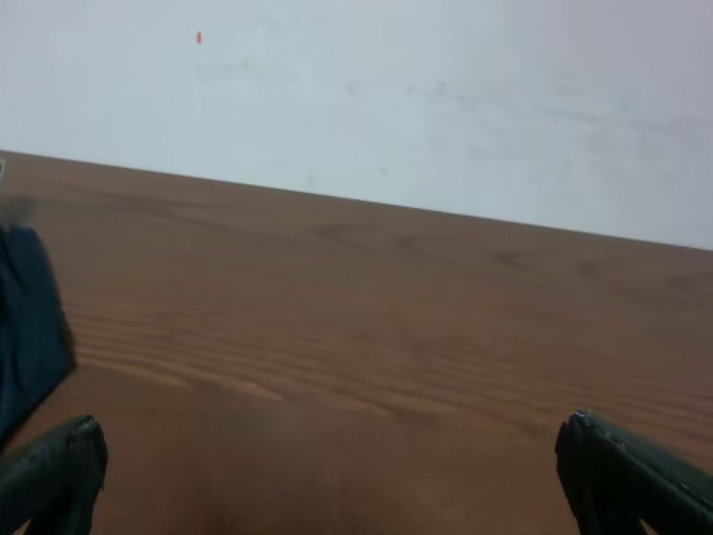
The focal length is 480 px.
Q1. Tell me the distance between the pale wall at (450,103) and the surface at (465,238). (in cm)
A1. 15.5 cm

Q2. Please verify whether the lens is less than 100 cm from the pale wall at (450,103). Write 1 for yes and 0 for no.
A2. 1

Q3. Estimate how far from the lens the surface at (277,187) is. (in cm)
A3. 61.1 cm

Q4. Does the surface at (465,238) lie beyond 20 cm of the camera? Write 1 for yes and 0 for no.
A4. 1

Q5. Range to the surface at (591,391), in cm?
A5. 37.3 cm

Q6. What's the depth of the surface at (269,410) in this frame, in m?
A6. 0.308 m

